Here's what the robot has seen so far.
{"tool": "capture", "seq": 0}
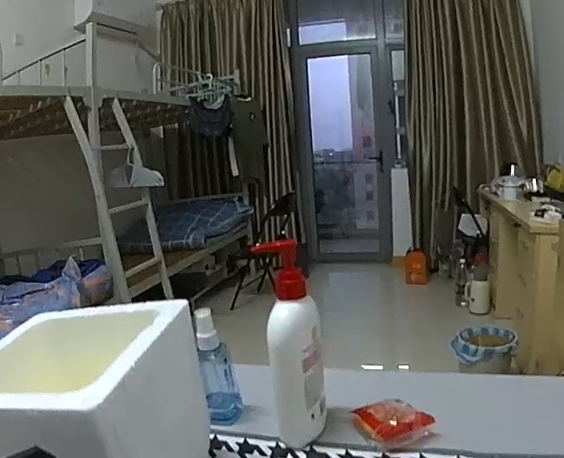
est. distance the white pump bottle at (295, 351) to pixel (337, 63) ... 3.91 m
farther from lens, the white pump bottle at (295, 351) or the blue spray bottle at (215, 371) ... the blue spray bottle
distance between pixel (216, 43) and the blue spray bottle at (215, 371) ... 4.07 m
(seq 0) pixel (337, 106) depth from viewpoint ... 3.97 m
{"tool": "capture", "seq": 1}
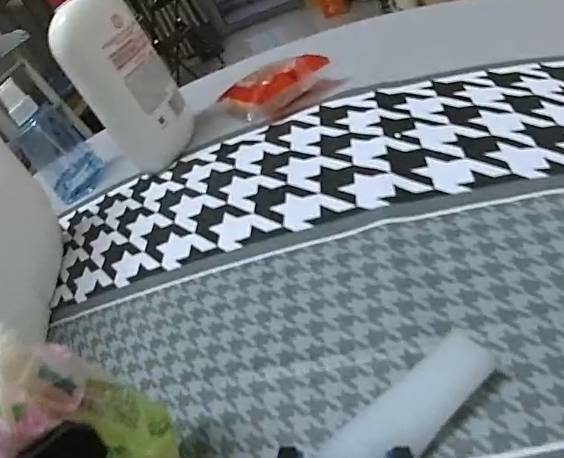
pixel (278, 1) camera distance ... 3.54 m
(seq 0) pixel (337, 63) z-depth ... 3.91 m
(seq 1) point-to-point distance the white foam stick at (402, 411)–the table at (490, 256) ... 0.07 m
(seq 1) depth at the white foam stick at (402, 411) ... 0.12 m
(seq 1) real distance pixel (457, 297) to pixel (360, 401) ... 0.05 m
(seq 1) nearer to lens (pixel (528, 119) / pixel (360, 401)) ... pixel (360, 401)
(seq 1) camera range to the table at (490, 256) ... 0.15 m
